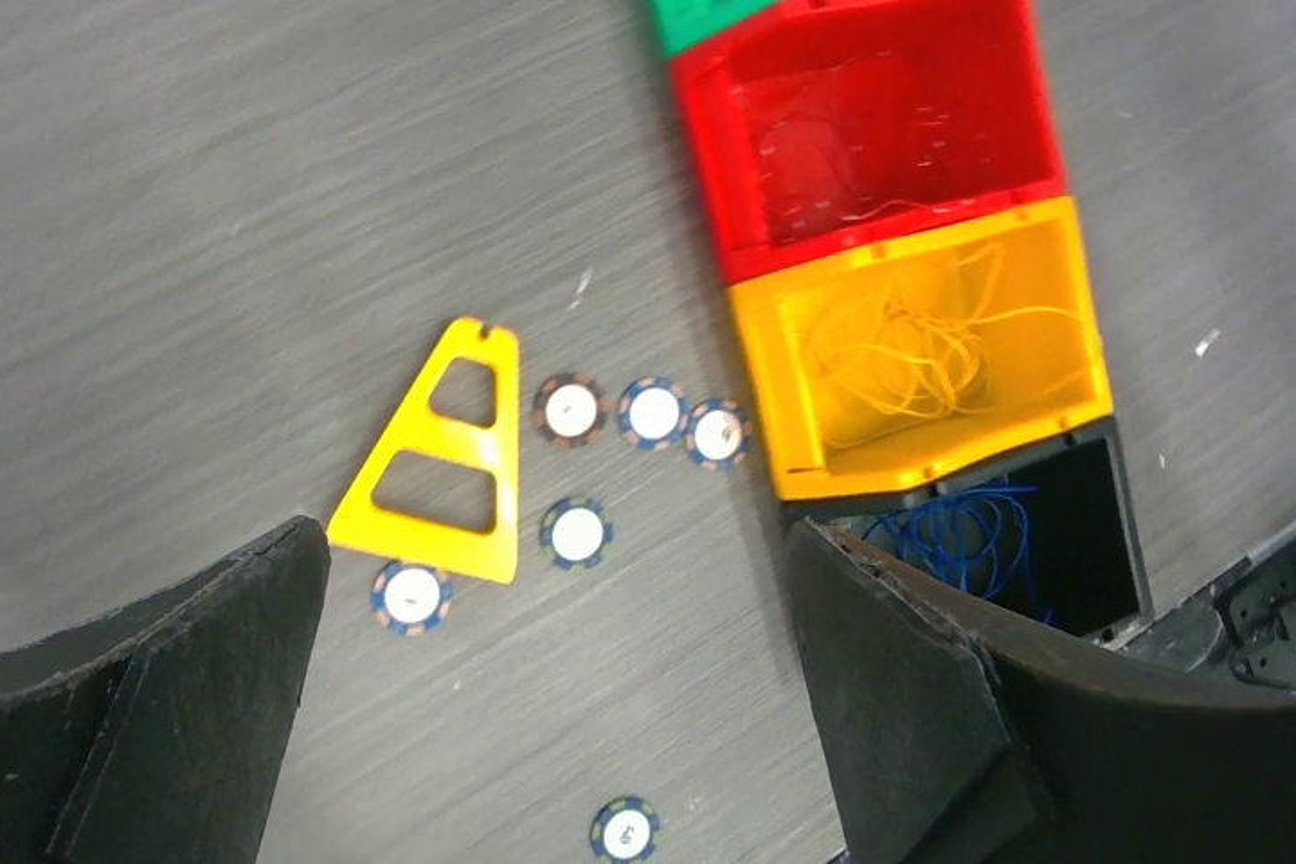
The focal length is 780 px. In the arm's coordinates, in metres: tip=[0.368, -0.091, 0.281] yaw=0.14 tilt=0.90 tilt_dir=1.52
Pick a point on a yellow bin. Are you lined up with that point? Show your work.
Yellow bin: at (917, 341)
Going straight down, the gripper lands at: (454, 472)
Gap right in the picture ≈ 0.279 m
Gap up in the picture ≈ 0.078 m
Picture right, in the arm's axes = (cos(yaw), sin(yaw)) = (cos(0.14), sin(0.14)) = (0.990, 0.140)
Picture up, in the arm's axes = (-sin(yaw), cos(yaw)) = (-0.140, 0.990)
Move = gap right * picture right + gap up * picture up = 0.279 * (0.990, 0.140) + 0.078 * (-0.140, 0.990) = (0.265, 0.116) m
Goal = tip + move = (0.368, -0.091) + (0.265, 0.116) = (0.633, 0.025) m
Length of the move = sqrt(0.265^2 + 0.116^2) = 0.289 m
Lined up (within 0.02 m)? 0.289 >= 0.02, so no
